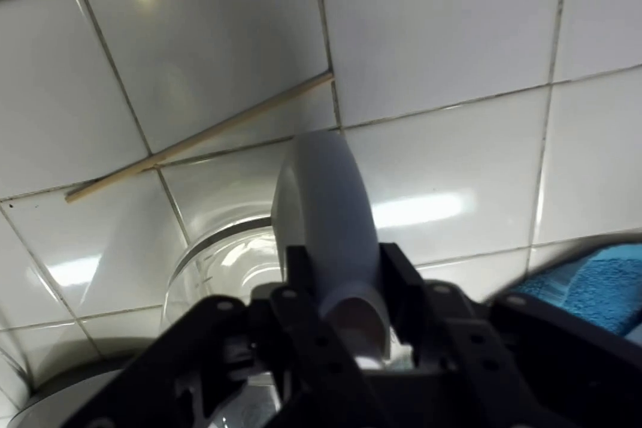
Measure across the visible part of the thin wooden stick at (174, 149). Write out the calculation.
Physical size ≈ 18.1 cm
Edge pixels: (66, 201), (333, 75)
Size in the image = √((333 − 66)² + (201 − 75)²) = 295 px
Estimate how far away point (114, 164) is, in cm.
26.5
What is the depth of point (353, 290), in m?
0.143
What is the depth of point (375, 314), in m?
0.145
